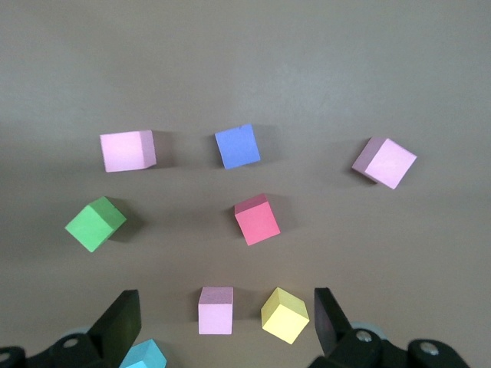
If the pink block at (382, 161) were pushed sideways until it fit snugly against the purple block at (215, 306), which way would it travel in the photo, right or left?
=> Left.
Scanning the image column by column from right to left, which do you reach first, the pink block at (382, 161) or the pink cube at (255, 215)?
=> The pink block.
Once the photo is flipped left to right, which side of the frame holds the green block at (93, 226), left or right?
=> Right.
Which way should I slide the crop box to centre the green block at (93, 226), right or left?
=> Left.
